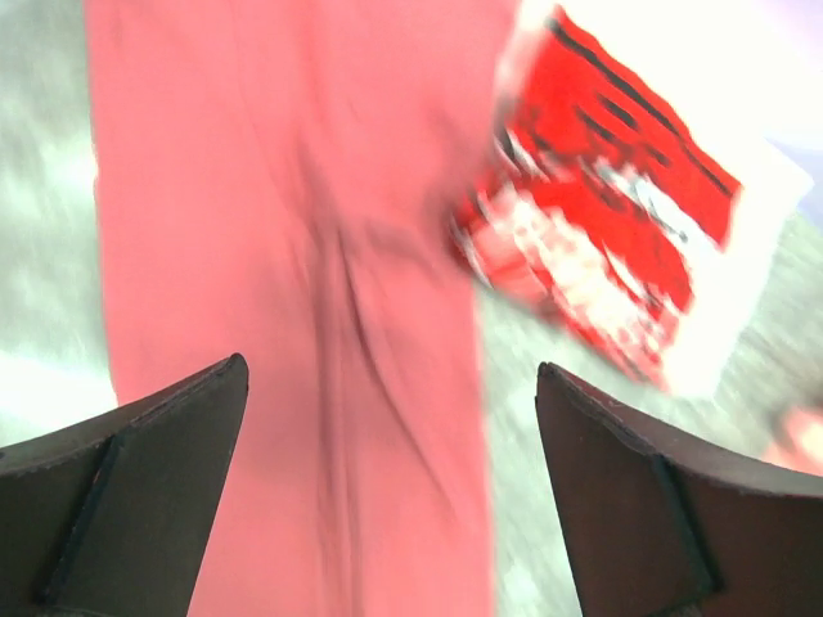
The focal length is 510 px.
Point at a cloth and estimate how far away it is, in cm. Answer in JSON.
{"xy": [287, 144], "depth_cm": 29.9}
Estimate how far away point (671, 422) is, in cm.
44.2
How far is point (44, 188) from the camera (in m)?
0.258
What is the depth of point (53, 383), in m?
0.269
